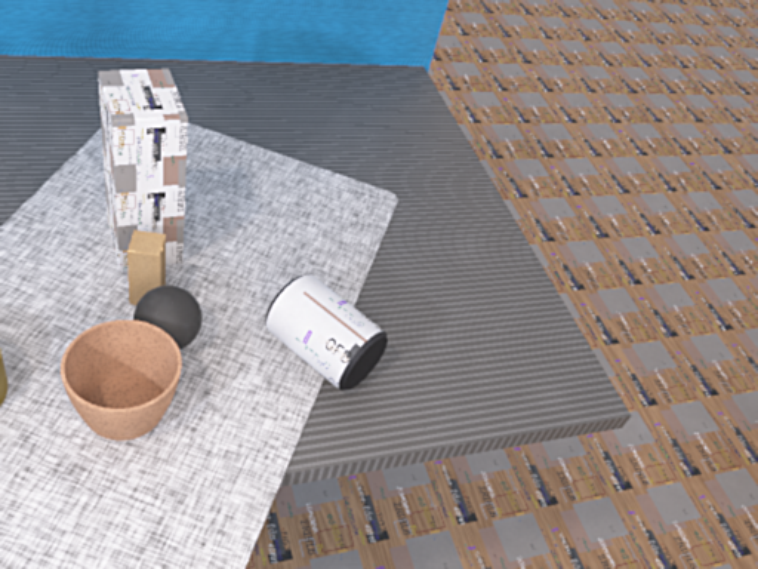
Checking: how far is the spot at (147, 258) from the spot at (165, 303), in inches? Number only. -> 2
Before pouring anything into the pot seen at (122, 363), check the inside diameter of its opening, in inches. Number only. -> 4
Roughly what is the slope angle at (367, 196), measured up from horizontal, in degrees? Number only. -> 0
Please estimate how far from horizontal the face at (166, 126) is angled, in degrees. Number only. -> 90
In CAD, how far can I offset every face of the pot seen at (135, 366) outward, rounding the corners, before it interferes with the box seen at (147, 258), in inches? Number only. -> 3
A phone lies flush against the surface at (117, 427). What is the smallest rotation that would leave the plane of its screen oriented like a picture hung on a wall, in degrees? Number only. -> 12
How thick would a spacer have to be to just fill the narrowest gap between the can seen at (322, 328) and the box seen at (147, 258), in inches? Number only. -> 4
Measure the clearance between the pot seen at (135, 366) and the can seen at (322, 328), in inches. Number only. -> 4
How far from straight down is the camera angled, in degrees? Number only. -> 45
